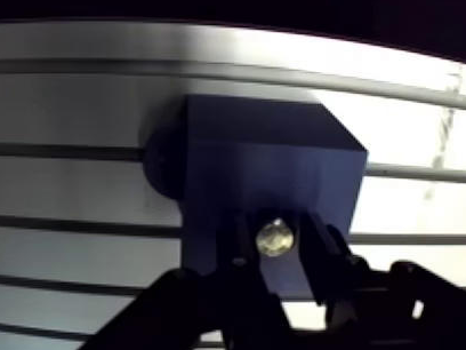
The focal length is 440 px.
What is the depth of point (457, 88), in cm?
22.7
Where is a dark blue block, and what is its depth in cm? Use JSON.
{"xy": [275, 158], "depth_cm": 17.1}
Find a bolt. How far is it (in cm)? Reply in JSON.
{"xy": [275, 239], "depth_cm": 17.6}
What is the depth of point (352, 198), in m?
0.180
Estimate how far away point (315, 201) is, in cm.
18.0
